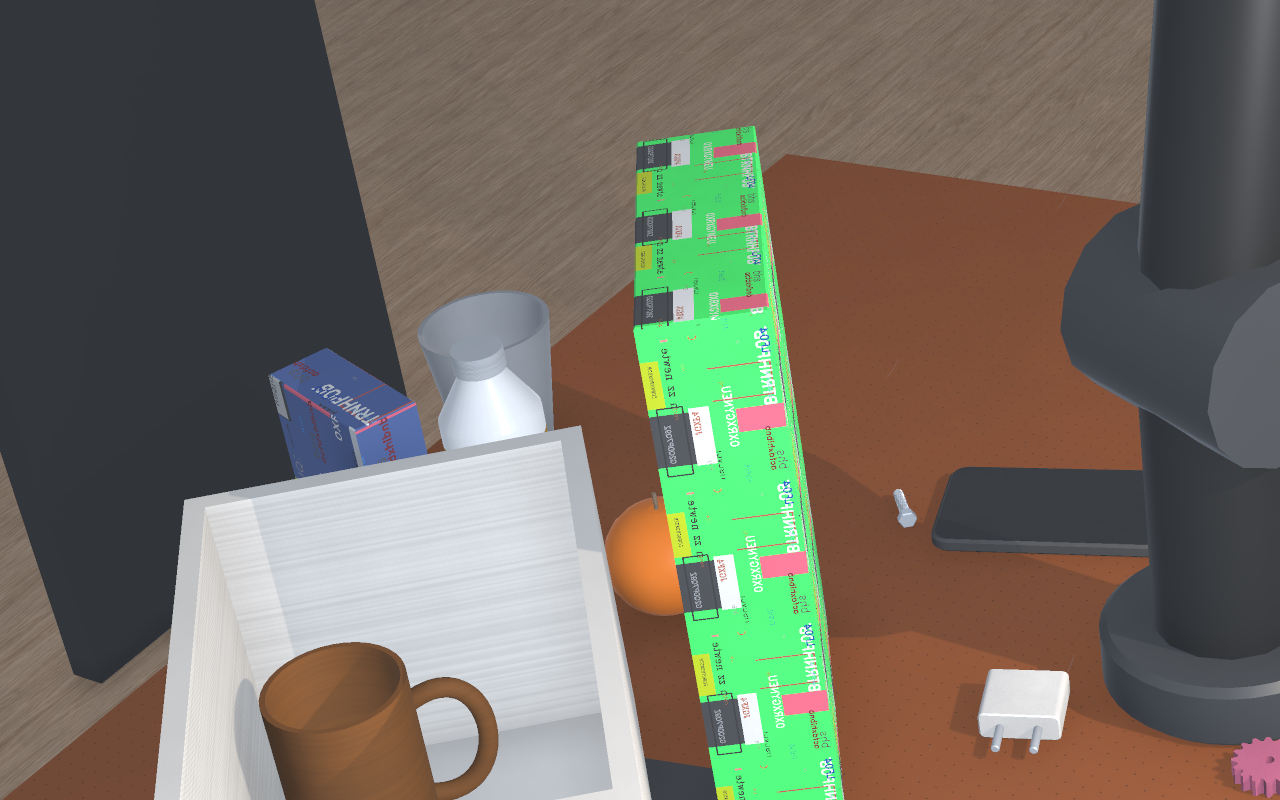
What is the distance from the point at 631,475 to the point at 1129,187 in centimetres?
231.2

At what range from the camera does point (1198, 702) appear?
4.086 feet

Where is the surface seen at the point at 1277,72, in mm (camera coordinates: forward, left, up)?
(1117, -276, 142)

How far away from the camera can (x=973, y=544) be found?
1.43m

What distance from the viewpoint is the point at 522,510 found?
128.7cm

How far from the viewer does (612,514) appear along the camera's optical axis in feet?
5.01

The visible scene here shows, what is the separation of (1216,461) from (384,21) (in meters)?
3.72

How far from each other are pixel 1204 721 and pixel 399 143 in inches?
124.35

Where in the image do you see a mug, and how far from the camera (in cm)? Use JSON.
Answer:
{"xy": [368, 743], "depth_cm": 120.8}

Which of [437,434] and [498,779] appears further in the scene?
[437,434]

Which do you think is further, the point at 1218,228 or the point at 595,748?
the point at 595,748

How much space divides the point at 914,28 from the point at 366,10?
1.10 metres

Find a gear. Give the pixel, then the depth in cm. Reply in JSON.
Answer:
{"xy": [1258, 767], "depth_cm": 122.7}

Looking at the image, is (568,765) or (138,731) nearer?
(568,765)

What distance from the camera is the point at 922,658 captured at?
1357 mm

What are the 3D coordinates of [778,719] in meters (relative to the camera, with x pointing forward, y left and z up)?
(1.204, -0.065, -0.149)

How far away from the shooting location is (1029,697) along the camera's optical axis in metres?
1.29

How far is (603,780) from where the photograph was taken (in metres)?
1.30

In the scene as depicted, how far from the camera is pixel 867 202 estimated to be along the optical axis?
1828 millimetres
